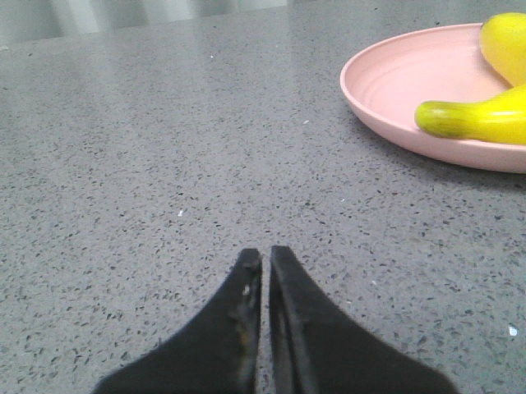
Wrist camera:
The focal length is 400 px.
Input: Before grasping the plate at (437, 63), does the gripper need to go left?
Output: no
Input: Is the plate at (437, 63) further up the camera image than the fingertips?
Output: yes
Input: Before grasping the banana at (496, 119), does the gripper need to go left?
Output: no
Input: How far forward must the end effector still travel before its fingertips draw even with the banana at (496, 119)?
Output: around 8.6 centimeters
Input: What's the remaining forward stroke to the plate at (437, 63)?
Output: around 24.8 centimeters
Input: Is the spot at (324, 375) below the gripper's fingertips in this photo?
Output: yes
